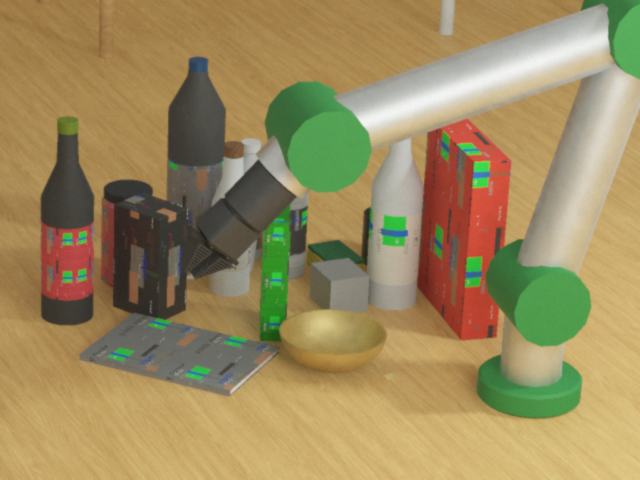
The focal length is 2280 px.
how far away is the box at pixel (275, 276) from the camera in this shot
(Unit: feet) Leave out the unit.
10.6
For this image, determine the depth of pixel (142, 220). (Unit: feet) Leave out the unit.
10.7
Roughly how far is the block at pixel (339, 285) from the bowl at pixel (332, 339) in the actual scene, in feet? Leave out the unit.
0.4
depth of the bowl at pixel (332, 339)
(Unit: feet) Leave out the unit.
10.7
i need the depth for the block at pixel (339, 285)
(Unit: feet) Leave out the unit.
11.0
